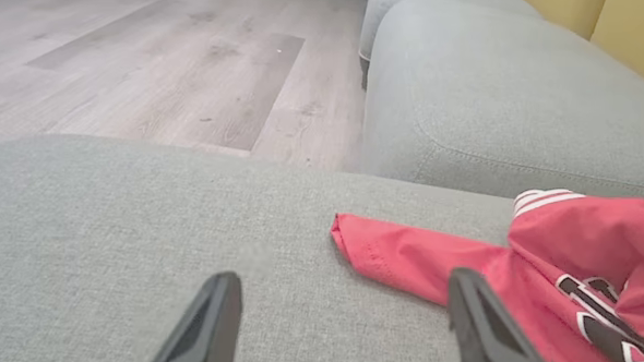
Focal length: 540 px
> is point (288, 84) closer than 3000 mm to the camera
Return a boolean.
True
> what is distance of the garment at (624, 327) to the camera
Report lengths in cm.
~23.5 cm
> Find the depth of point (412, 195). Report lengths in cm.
~42.9 cm
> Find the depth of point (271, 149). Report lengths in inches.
~53.3 in
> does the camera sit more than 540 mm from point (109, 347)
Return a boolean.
False
